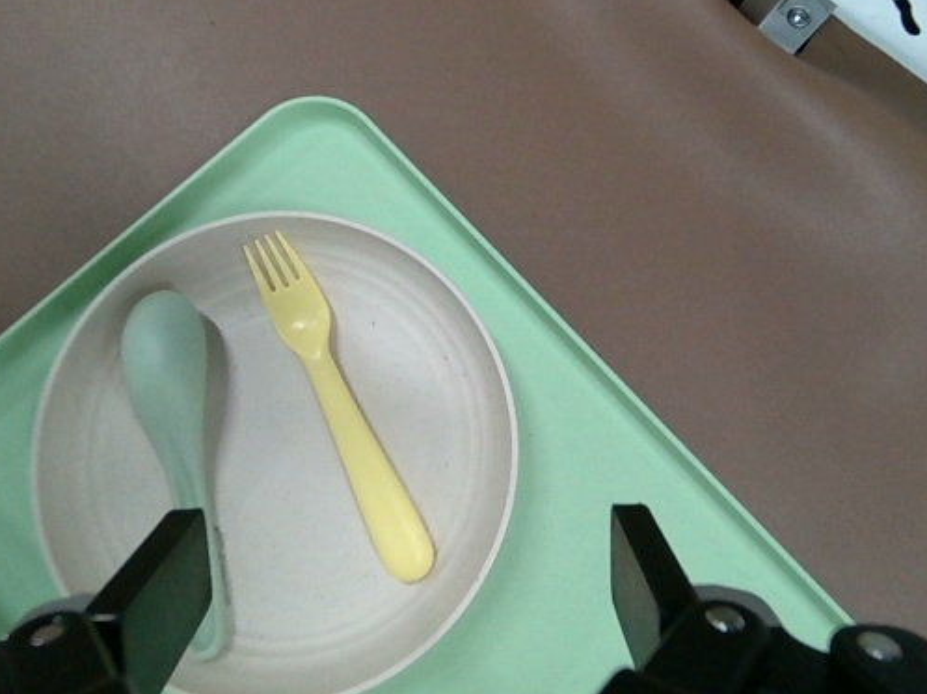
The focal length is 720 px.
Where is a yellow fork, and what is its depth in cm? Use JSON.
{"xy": [295, 300], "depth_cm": 31.9}
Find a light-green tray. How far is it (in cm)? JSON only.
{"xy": [538, 642], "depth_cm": 30.4}
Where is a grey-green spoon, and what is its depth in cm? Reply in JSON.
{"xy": [162, 354], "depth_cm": 29.8}
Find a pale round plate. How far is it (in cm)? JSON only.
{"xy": [324, 626], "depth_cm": 30.1}
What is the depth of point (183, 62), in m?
0.357
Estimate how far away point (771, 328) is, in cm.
33.5
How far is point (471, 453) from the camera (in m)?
0.315
